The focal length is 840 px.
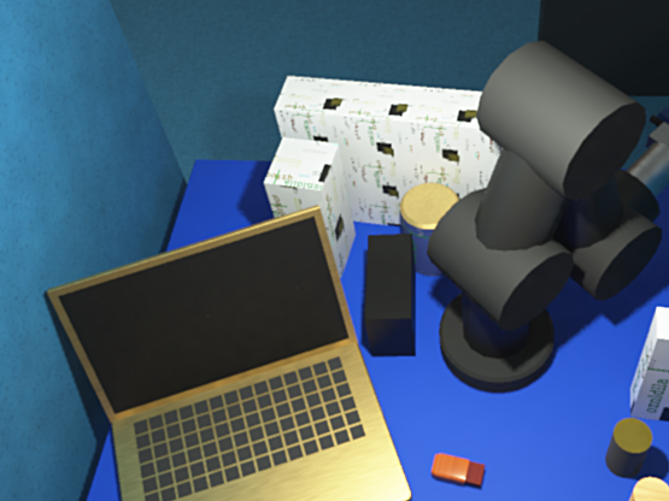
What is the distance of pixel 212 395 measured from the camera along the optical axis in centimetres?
103.5

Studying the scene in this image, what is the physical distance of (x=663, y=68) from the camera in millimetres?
2144

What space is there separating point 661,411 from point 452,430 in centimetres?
23.3

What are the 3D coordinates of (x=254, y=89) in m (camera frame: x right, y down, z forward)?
(-0.233, -0.471, 2.453)

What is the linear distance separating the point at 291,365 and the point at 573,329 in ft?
1.154

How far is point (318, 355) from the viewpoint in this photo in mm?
1047

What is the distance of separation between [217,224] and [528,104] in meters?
0.584

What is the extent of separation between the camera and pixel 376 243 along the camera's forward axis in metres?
1.037

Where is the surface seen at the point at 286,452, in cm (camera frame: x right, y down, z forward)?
(-5.6, 23.5, 97.8)

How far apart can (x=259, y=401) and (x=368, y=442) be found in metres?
0.144

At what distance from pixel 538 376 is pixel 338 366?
240 mm

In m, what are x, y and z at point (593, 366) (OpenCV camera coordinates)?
(0.310, 0.139, 1.002)

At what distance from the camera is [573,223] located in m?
0.866

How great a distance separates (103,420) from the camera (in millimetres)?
1107

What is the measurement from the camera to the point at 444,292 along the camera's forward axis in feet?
3.580

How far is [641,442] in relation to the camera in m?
0.868

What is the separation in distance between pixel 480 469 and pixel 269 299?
0.309 m

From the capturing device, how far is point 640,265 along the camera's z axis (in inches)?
37.46
